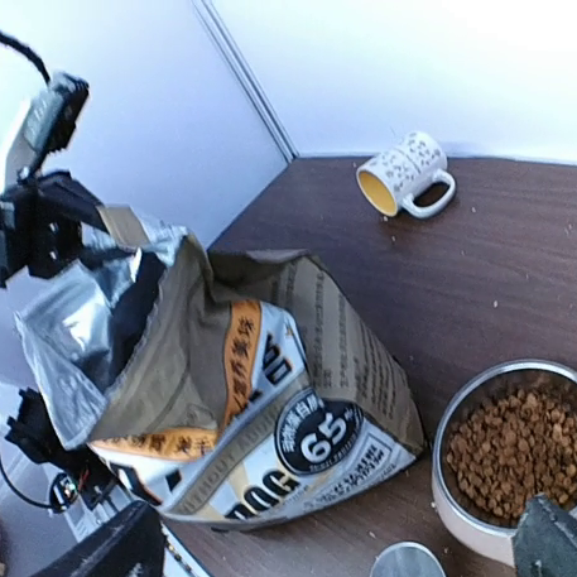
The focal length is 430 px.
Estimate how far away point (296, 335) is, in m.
0.262
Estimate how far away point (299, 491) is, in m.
0.276
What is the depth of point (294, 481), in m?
0.266
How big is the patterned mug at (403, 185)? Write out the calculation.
True span ≈ 13.4 cm
Edges: (374, 205), (446, 158)
Span in the image = √((446 - 374)² + (205 - 158)²) = 86 px
